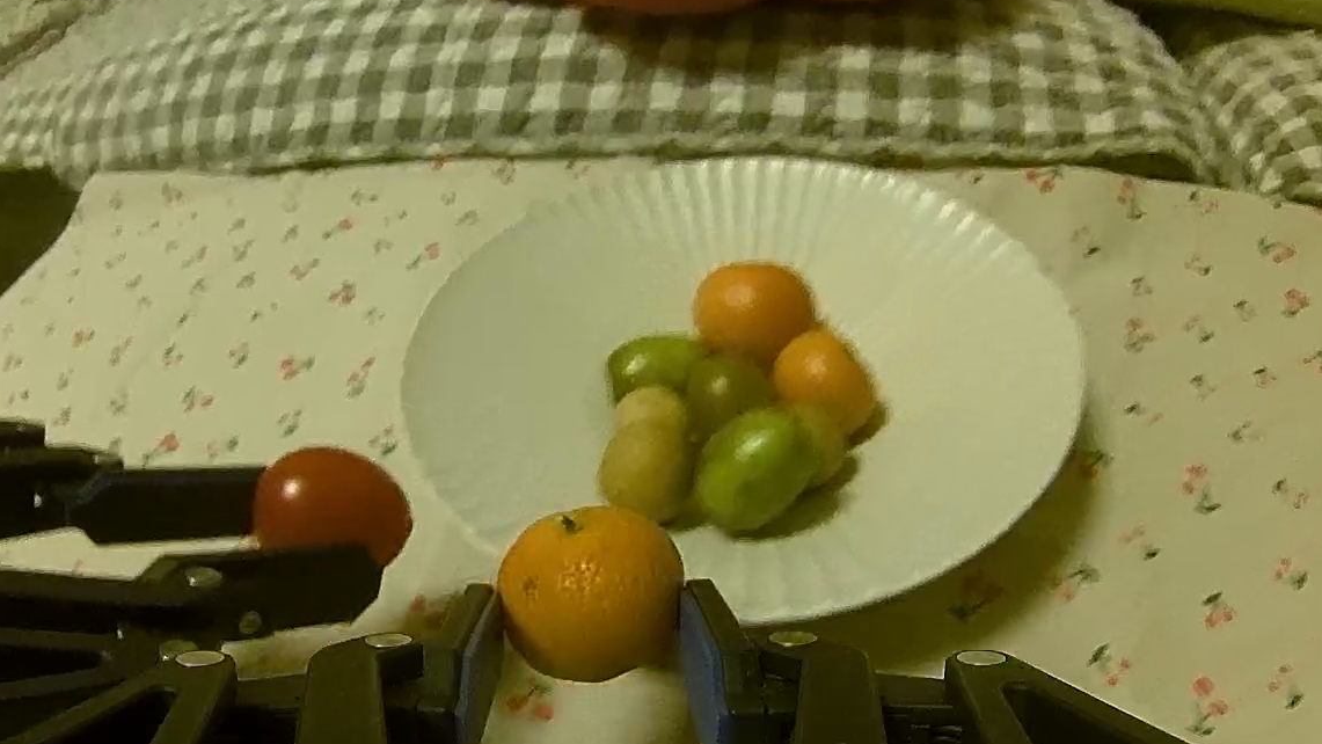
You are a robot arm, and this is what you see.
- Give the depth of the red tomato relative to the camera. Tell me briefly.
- It's roughly 7.2 in from the lens.
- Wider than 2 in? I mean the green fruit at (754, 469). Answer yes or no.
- no
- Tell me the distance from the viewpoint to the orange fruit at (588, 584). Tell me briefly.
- Estimated at 5.2 in.
